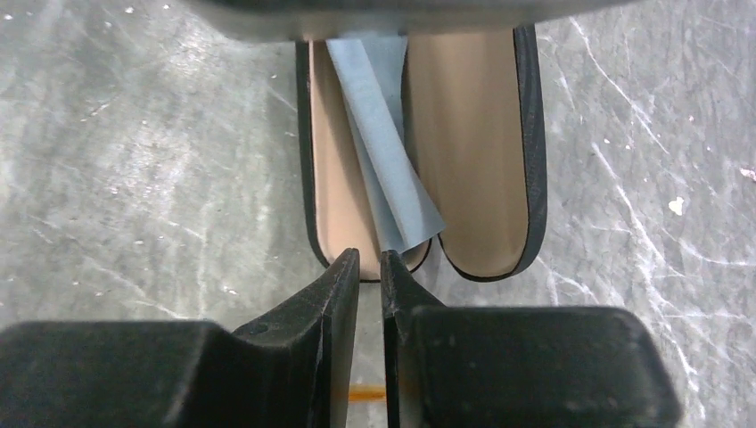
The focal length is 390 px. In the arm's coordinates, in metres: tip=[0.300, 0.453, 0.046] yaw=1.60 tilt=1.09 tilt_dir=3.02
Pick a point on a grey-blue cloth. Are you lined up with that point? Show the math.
Grey-blue cloth: pixel (368, 57)
Where the gripper would land, going straight down: (354, 265)
Gap right in the image ≈ 0.002 m
Gap up in the image ≈ 0.098 m
Image right, in the arm's axes = (cos(yaw), sin(yaw)) = (cos(1.60), sin(1.60)) = (-0.029, 1.000)
Image up, in the arm's axes = (-sin(yaw), cos(yaw)) = (-1.000, -0.029)
Move = gap right × image right + gap up × image up = 0.002 × (-0.029, 1.000) + 0.098 × (-1.000, -0.029) = (-0.098, -0.001) m
Target = tip + move = (0.300, 0.453) + (-0.098, -0.001) = (0.202, 0.452) m
Distance to move = √((-0.098)² + (-0.001)²) = 0.098 m
Lined up (within 0.02 m)? 0.098 ≥ 0.02, so no
